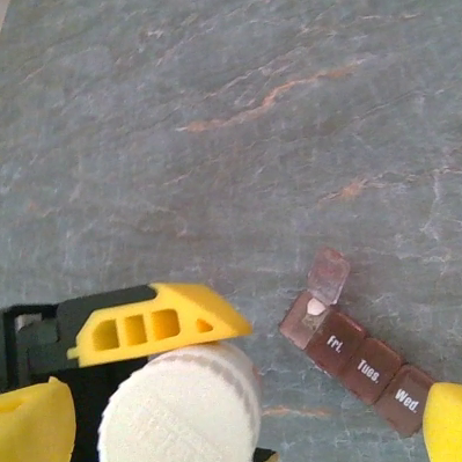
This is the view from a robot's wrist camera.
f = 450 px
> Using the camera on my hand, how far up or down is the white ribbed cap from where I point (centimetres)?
2.6 centimetres down
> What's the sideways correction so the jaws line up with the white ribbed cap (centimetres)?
1.8 centimetres to the left
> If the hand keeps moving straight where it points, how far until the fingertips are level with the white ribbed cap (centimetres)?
1.7 centimetres
